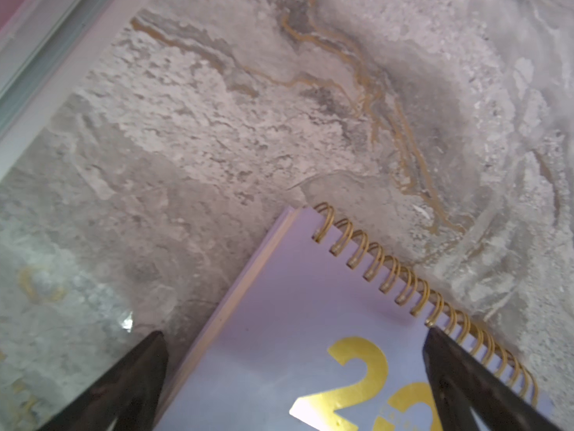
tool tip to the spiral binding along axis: 2.2 cm
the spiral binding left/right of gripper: right
